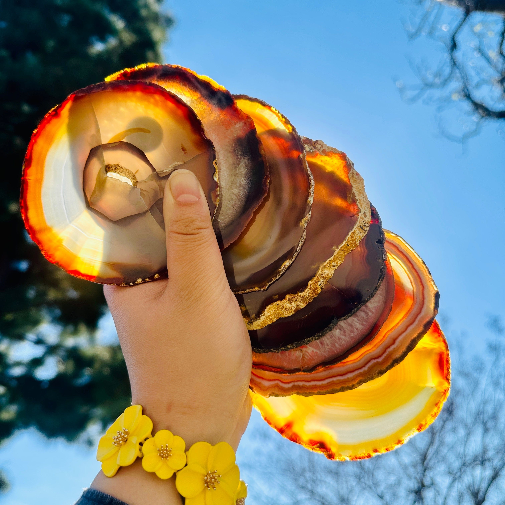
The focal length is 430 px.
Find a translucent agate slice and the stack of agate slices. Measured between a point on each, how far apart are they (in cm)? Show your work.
Translucent agate slice: pixel (106, 181), depth ≈ 19.8 cm
Stack of agate slices: pixel (266, 239), depth ≈ 20.3 cm
Gap in the image plane ≈ 7.9 cm
Depth gap = 20.3 − 19.8 = 0.5 cm
Total distance = √(gap in the image plane² + depth gap²) = √(7.9² + 0.5²) = 7.9 cm
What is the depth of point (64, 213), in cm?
19.7
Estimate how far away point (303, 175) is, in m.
0.201
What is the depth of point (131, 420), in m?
0.213
